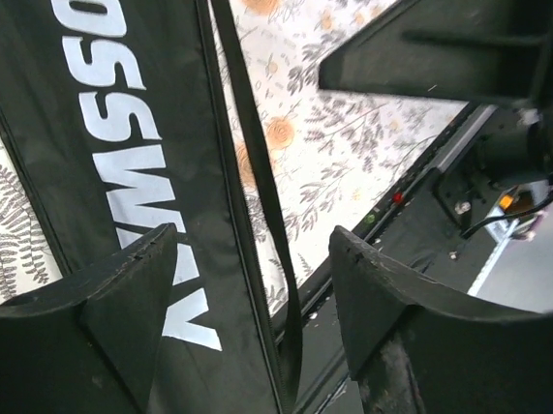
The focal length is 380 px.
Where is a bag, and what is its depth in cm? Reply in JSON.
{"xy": [87, 46], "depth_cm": 27.5}
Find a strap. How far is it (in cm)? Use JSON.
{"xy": [290, 350], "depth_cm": 31.1}
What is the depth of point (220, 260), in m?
0.28
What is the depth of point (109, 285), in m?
0.09
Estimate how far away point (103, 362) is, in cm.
7.9
